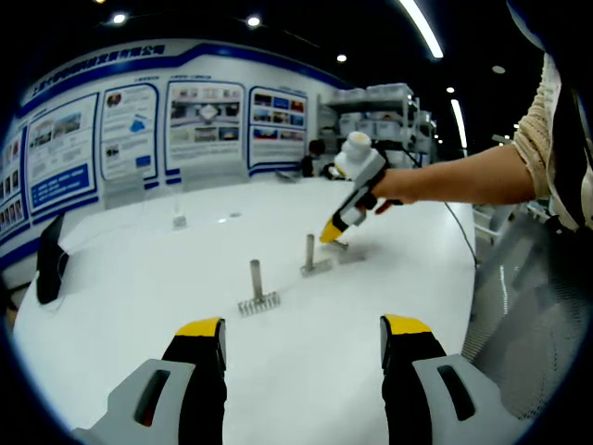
Is the distance from the camera to the point at (401, 298) smaller than the distance from the camera to the point at (247, 235)?
(A) No
(B) Yes
=> B
Which of the point at (189, 88) or the point at (309, 338) is the shorter distance from the camera?
(A) the point at (309, 338)
(B) the point at (189, 88)
=> A
For my depth test, please say which of the point at (203, 123) and the point at (415, 305) is the farther object.
(A) the point at (203, 123)
(B) the point at (415, 305)
=> A
I want to know how far the point at (247, 235) is from the point at (415, 305).
(A) 0.352 m
(B) 0.166 m
(C) 0.242 m
=> A
Need depth of the point at (252, 185) from the camera.
(A) 4.189 m
(B) 8.240 m
(C) 1.082 m
(D) 2.129 m
=> C
